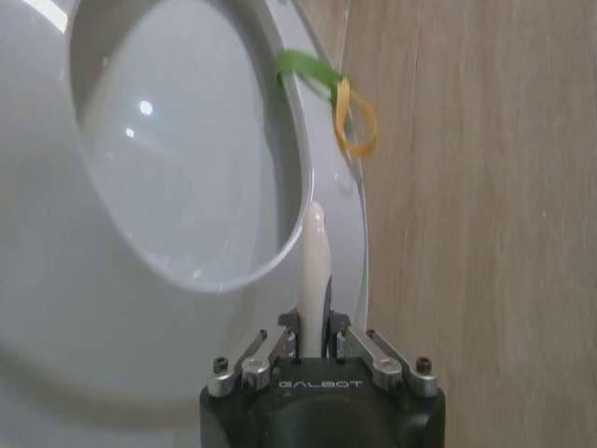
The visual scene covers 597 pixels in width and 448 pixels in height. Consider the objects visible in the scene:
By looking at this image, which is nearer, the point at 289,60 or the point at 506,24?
the point at 289,60

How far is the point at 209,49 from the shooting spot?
34.7 cm

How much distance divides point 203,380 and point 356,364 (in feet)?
0.517

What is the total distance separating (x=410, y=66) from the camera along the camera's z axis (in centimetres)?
73.7

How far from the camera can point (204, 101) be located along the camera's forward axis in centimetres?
32.8

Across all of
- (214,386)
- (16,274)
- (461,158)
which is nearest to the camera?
(214,386)

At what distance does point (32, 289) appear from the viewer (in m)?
0.168

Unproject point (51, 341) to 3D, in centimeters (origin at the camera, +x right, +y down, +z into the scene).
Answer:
(-15.1, 5.0, 17.9)

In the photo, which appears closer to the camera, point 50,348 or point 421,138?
point 50,348

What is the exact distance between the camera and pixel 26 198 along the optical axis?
0.161 m

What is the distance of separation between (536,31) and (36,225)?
739 millimetres

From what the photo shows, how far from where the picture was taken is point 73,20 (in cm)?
19.0

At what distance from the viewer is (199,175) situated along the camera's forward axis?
305 mm

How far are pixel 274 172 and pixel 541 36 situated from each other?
534 mm

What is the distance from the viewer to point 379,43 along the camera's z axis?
83.9cm

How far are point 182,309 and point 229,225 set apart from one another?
10.6 cm

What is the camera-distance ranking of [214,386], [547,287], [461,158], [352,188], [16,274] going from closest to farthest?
[214,386], [16,274], [352,188], [547,287], [461,158]

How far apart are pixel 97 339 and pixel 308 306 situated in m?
0.138

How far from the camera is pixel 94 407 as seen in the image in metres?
0.207

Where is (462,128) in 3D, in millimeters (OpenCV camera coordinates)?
(317, -152, 594)

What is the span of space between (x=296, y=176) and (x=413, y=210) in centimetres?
37.2

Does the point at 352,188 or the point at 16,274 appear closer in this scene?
the point at 16,274

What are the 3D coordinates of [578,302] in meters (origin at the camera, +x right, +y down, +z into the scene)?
(0.383, 0.075, 0.413)
